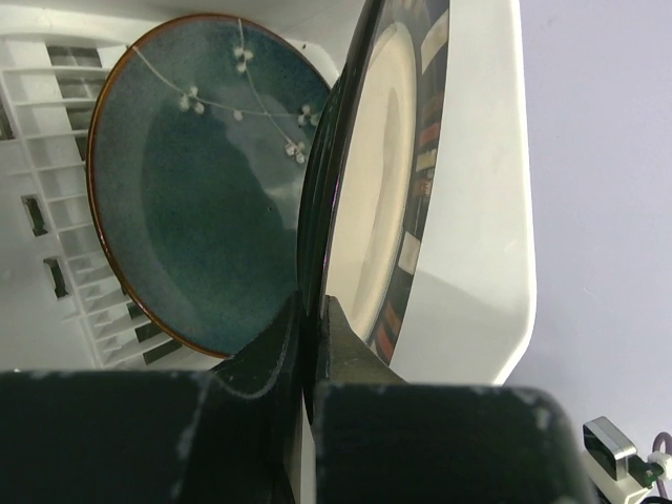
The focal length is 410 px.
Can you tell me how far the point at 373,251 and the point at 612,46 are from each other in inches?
21.16

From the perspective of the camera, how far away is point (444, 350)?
0.986 ft

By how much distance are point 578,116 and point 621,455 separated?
0.446 metres

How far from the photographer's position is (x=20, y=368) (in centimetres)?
18.9

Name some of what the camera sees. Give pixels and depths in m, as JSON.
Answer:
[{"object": "glossy teal plate", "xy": [200, 210], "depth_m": 0.243}]

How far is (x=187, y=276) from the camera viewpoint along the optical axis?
0.758ft

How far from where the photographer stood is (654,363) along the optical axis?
63.1cm

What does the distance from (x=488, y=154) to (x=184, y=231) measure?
221mm

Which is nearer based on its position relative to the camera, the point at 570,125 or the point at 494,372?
the point at 494,372

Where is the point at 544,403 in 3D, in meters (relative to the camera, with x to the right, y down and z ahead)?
(0.017, 0.012, 0.034)

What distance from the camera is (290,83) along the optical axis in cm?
28.9

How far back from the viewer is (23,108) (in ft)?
0.607

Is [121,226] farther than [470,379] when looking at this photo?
No

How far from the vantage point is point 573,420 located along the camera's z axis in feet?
2.447

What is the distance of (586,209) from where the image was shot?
616 millimetres

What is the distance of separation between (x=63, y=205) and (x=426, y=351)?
0.805 feet

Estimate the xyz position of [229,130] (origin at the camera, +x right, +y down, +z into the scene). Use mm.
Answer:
(-67, -79, 260)

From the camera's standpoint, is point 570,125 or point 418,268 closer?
point 418,268
